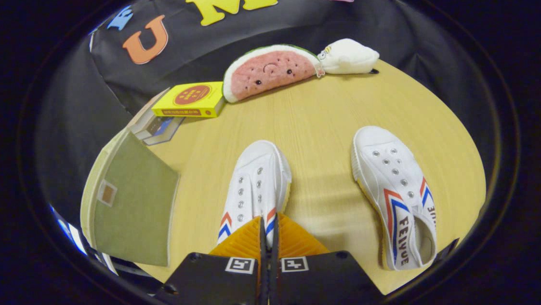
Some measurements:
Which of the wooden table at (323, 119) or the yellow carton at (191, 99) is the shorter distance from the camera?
wooden table
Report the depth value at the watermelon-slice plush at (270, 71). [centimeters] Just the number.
36.0
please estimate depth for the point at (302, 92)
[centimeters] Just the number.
38.3
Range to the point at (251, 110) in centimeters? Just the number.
39.6
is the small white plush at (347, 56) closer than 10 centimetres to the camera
no
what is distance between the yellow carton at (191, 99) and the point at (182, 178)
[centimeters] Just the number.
28.5
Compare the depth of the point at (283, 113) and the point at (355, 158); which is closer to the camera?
point at (355, 158)
